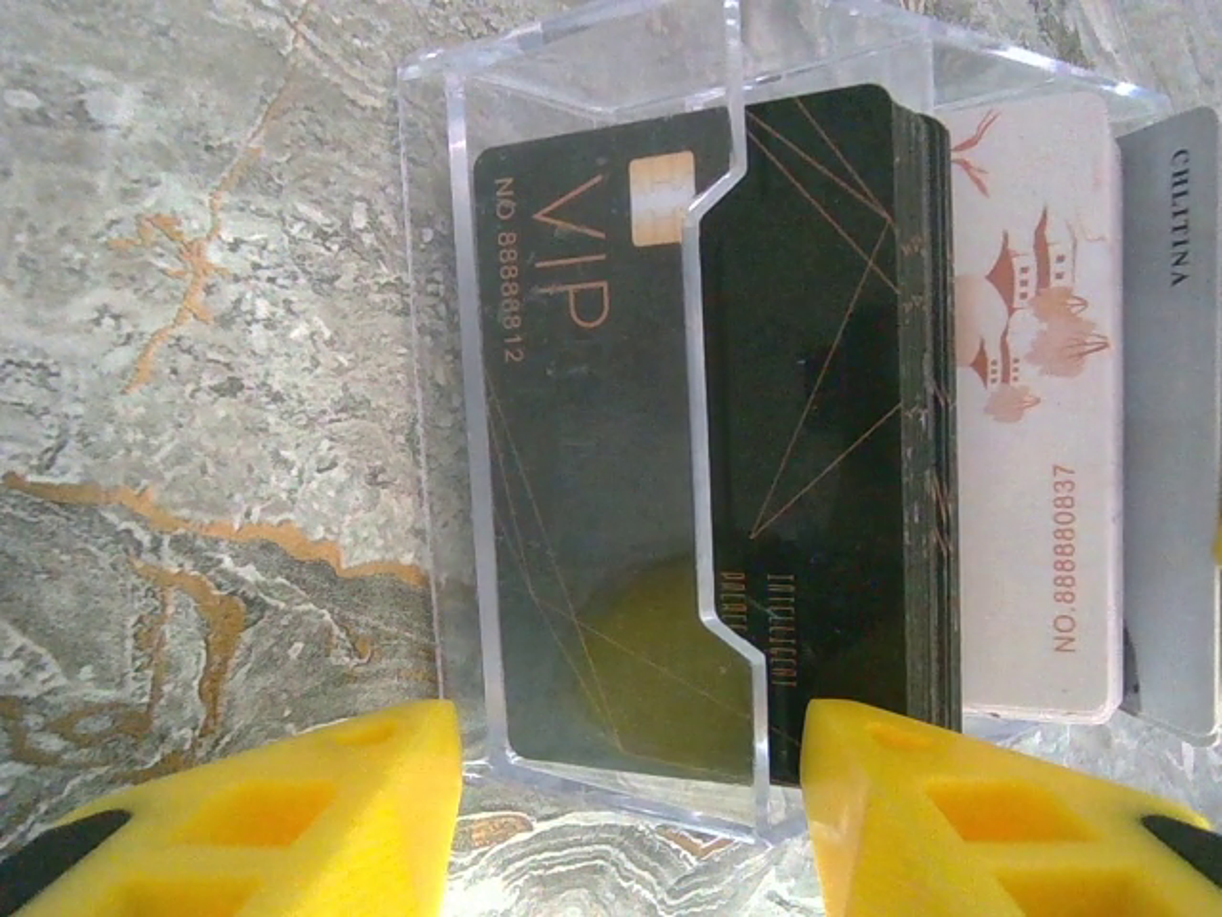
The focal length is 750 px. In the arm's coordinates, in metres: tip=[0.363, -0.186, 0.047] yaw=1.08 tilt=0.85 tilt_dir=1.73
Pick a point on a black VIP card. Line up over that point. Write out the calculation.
Black VIP card: pixel (573, 478)
Spot straight below the gripper: (533, 703)
Error right in the picture ≈ 0.000 m
Error up in the picture ≈ 0.033 m
Picture right, in the arm's axes = (cos(yaw), sin(yaw)) = (cos(1.08), sin(1.08)) = (0.471, 0.882)
Picture up, in the arm's axes = (-sin(yaw), cos(yaw)) = (-0.882, 0.471)
Move = error right · picture right + error up · picture up = 0.000 · (0.471, 0.882) + 0.033 · (-0.882, 0.471) = (-0.029, 0.016) m
Target = tip + move = (0.363, -0.186) + (-0.029, 0.016) = (0.334, -0.170) m
Distance to move = √((-0.029)² + 0.016²) = 0.033 m
Lined up before the move (within 0.02 m)? 0.033 ≥ 0.02, so no
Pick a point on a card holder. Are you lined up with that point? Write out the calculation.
Card holder: pixel (451, 383)
Spot straight below the gripper: (533, 703)
Error right in the picture ≈ -0.008 m
Error up in the picture ≈ 0.047 m
Picture right, in the arm's axes = (cos(yaw), sin(yaw)) = (cos(1.08), sin(1.08)) = (0.471, 0.882)
Picture up, in the arm's axes = (-sin(yaw), cos(yaw)) = (-0.882, 0.471)
Move = error right · picture right + error up · picture up = -0.008 · (0.471, 0.882) + 0.047 · (-0.882, 0.471) = (-0.045, 0.015) m
Target = tip + move = (0.363, -0.186) + (-0.045, 0.015) = (0.318, -0.171) m
Distance to move = √((-0.045)² + 0.015²) = 0.047 m
Lined up (within 0.02 m)? 0.047 ≥ 0.02, so no
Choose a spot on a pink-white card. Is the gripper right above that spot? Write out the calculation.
Pink-white card: pixel (1033, 383)
Spot straight below the gripper: (533, 703)
Error right in the picture ≈ 0.052 m
Error up in the picture ≈ 0.046 m
Picture right, in the arm's axes = (cos(yaw), sin(yaw)) = (cos(1.08), sin(1.08)) = (0.471, 0.882)
Picture up, in the arm's axes = (-sin(yaw), cos(yaw)) = (-0.882, 0.471)
Move = error right · picture right + error up · picture up = 0.052 · (0.471, 0.882) + 0.046 · (-0.882, 0.471) = (-0.016, 0.068) m
Target = tip + move = (0.363, -0.186) + (-0.016, 0.068) = (0.347, -0.118) m
Distance to move = √((-0.016)² + 0.068²) = 0.070 m
Lined up (within 0.02 m)? 0.070 ≥ 0.02, so no
